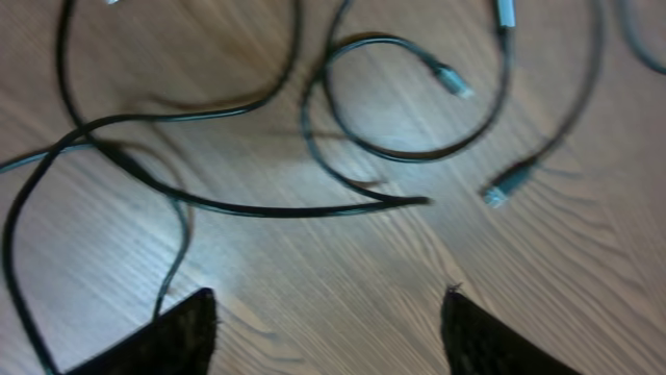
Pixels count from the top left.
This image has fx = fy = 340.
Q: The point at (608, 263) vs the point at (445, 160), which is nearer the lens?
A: point at (445, 160)
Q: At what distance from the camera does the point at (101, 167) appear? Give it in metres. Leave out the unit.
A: 0.24
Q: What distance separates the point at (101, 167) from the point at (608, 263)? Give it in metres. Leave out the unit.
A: 0.42
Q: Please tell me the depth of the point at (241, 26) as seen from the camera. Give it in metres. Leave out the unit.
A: 0.22
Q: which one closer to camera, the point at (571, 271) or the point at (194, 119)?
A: point at (194, 119)
